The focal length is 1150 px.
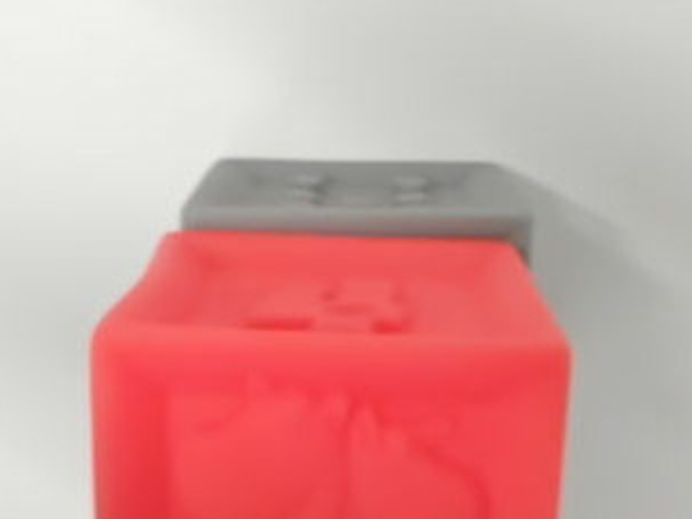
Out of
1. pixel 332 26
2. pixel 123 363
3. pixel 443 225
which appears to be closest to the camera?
pixel 123 363

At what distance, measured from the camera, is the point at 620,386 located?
238 mm

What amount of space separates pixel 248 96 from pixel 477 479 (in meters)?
0.116

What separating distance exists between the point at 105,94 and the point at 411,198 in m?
0.066

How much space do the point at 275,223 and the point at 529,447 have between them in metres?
0.064

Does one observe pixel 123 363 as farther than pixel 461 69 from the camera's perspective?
No

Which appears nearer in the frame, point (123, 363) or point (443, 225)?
point (123, 363)

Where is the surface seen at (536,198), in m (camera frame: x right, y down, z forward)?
(0.038, -0.012, 0.231)

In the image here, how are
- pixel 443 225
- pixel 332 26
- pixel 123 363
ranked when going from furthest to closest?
1. pixel 332 26
2. pixel 443 225
3. pixel 123 363

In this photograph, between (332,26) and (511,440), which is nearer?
(511,440)

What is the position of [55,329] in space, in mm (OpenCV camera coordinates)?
(-60, 15, 237)

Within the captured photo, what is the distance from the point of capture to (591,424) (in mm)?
240

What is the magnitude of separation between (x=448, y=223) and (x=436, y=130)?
1.99 inches

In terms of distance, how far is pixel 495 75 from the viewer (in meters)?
0.226

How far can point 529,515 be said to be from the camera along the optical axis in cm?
13.4

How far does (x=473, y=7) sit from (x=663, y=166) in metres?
0.049

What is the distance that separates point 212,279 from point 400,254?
0.031m

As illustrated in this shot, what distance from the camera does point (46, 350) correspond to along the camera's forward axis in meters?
0.238

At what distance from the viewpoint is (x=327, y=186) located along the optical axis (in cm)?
21.3

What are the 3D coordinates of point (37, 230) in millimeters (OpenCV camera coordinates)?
(-62, -6, 233)

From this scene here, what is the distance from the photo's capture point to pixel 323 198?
0.653ft

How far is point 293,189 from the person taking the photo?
204mm

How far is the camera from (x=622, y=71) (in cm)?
22.6
